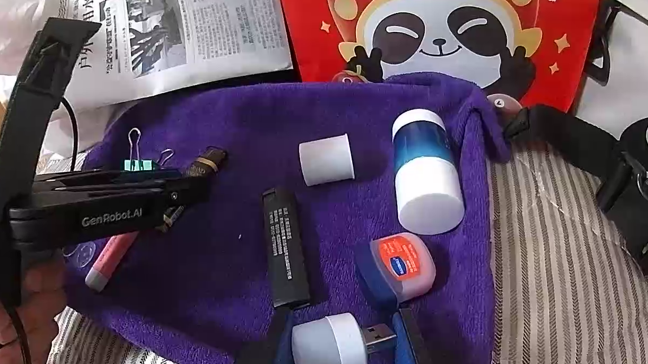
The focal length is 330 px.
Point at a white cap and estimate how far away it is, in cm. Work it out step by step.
Location: (326, 160)
Edge pixels: (300, 165), (351, 156)
Apparent size = √((351 - 300)² + (165 - 156)²) = 52 px
Actual size ≈ 3.2 cm
Distance = focal length · actual size / apparent size = 330 · 3.2 / 52 = 20.3 cm
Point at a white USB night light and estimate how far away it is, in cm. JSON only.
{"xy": [337, 347], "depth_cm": 10.4}
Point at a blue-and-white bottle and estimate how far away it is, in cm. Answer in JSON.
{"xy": [427, 179], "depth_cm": 16.3}
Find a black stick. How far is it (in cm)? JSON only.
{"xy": [286, 255], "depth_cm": 17.6}
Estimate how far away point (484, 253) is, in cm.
13.8
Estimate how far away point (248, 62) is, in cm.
24.6
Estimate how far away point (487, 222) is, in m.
0.15
